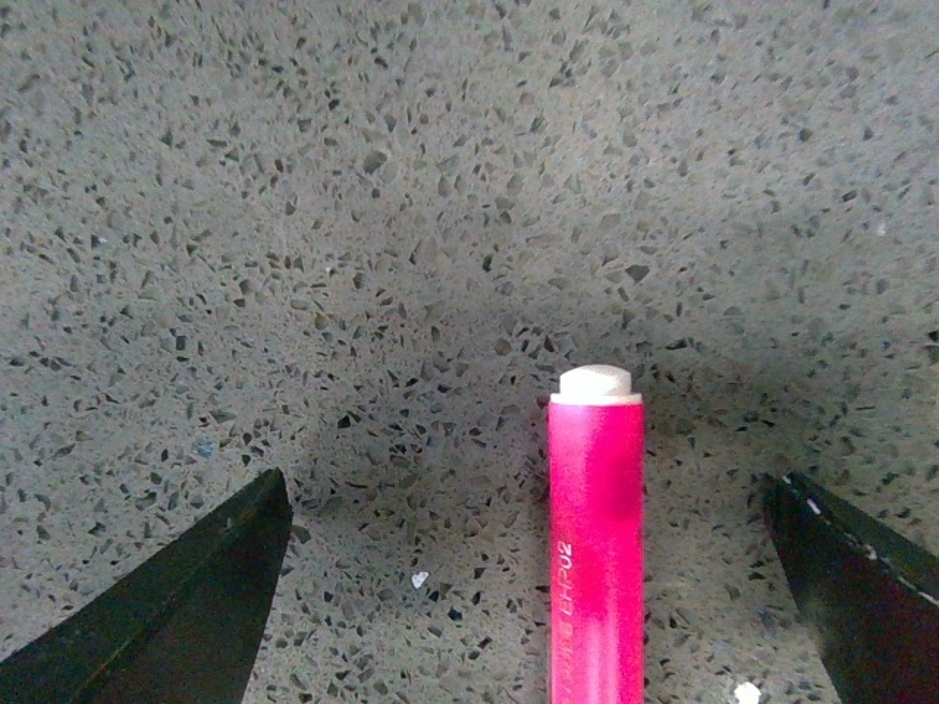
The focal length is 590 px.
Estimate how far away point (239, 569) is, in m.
0.083
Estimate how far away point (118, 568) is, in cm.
10.7
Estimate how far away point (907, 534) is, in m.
0.098
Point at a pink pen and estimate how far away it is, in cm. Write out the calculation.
Position in the image: (594, 417)
Endpoints: (550, 534), (641, 534)
Apparent size = 641 - 550 = 91 px
Actual size ≈ 1.4 cm
Depth = focal length × actual size / apparent size = 590 × 1.4 / 91 = 9.1 cm
